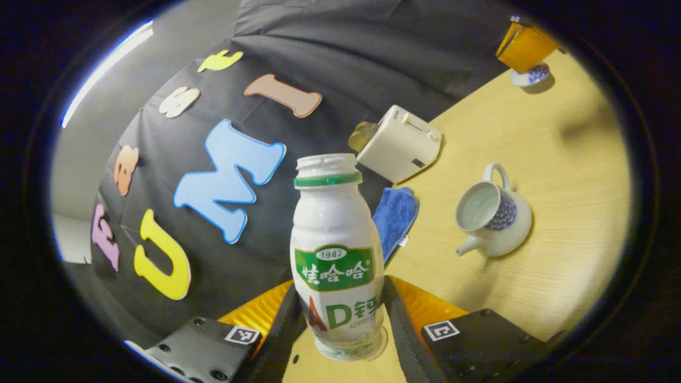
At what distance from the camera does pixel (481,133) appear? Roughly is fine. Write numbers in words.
Three hundred fifteen millimetres
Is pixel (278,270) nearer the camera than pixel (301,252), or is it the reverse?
Pixel (301,252)
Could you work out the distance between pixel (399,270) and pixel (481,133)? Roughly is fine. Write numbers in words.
Three hundred sixty-four millimetres
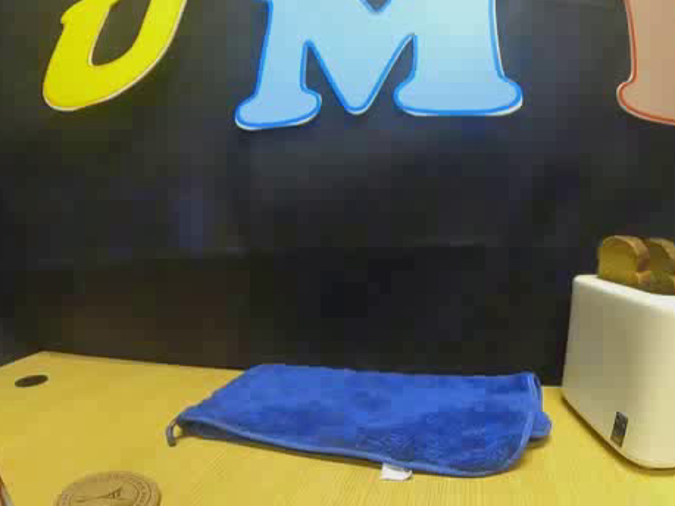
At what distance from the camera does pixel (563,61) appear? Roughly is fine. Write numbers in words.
Five hundred fifty-two millimetres
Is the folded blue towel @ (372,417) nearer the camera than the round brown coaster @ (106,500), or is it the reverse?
The round brown coaster
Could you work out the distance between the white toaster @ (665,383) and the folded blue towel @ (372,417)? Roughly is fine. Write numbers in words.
Two hundred seventy-three millimetres
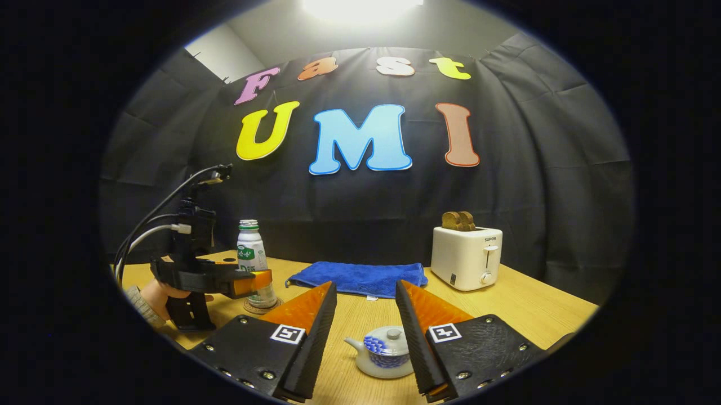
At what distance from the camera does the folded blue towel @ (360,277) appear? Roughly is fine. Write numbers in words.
Four hundred sixty millimetres
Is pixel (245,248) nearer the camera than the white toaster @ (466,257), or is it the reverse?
Pixel (245,248)
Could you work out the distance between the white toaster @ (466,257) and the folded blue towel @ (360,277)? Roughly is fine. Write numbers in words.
Two hundred eighty-two millimetres
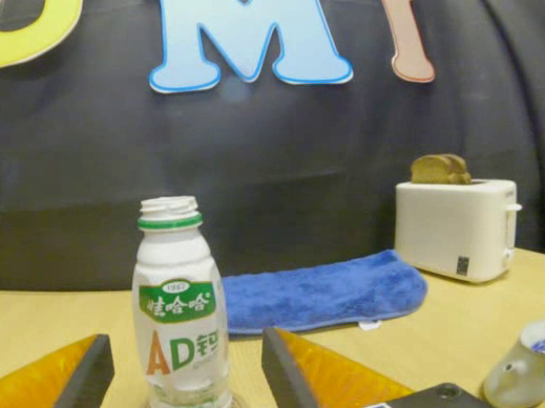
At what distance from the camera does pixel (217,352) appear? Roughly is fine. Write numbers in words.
Two hundred millimetres
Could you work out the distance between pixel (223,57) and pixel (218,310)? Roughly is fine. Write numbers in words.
Five hundred two millimetres
